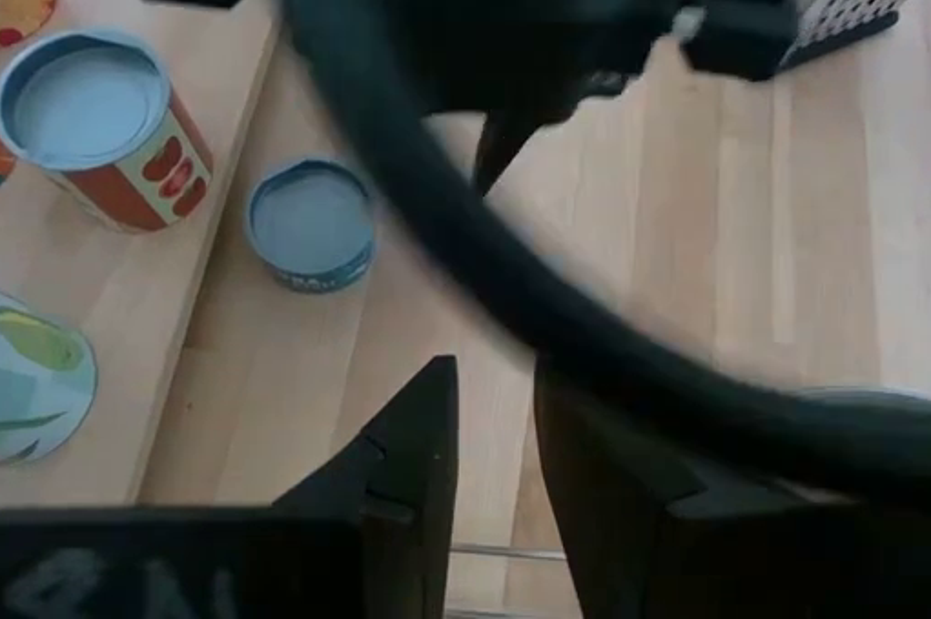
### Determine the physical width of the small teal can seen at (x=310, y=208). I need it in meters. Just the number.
0.062

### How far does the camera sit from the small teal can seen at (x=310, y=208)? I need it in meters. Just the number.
0.296

